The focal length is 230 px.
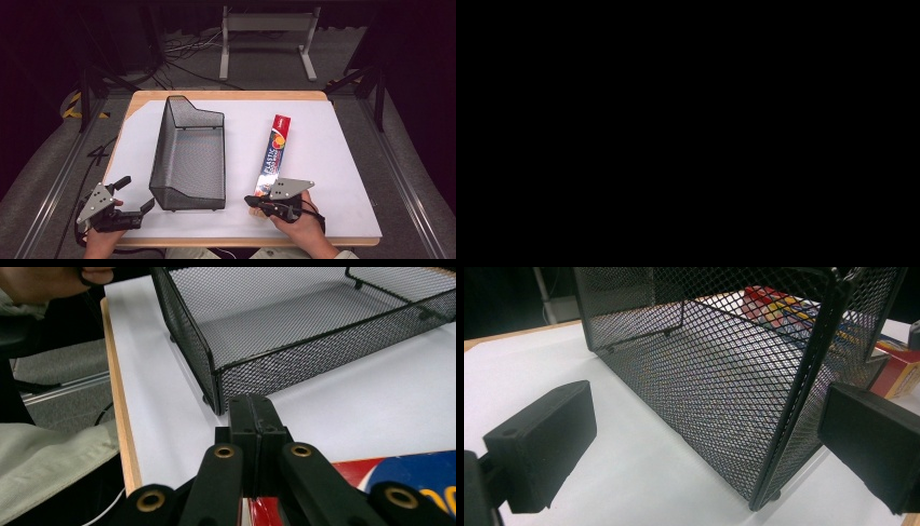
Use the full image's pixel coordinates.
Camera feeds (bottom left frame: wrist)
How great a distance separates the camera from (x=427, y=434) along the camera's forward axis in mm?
184

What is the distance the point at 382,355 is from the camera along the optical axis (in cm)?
25.0

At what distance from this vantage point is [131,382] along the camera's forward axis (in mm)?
242

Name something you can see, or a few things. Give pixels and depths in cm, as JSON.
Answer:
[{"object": "box", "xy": [409, 474], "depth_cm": 9.5}]

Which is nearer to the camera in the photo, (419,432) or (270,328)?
(419,432)

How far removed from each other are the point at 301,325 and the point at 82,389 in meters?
1.330

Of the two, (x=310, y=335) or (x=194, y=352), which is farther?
(x=310, y=335)

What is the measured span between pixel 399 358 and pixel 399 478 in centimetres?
20.5

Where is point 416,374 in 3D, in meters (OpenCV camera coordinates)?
(0.186, -0.022, 0.228)

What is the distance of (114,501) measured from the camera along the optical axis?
0.640 feet

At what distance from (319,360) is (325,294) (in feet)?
0.646

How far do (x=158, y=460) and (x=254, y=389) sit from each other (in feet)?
0.313

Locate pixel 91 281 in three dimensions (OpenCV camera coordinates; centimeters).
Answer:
(-17.7, -14.9, 30.3)

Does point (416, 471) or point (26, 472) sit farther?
point (26, 472)

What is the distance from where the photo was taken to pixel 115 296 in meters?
0.374

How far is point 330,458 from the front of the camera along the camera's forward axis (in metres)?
0.174

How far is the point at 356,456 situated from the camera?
17.5 cm

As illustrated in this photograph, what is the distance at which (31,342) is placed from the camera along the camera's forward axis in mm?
296
